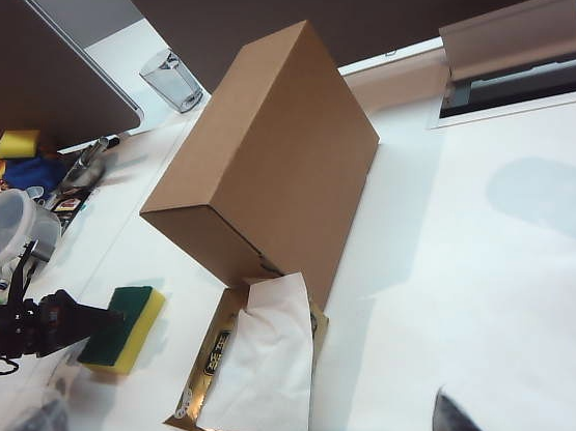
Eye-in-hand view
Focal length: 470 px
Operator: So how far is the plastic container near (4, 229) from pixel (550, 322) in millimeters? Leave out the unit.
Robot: 934
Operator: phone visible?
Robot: No
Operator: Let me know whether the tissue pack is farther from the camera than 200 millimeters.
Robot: Yes
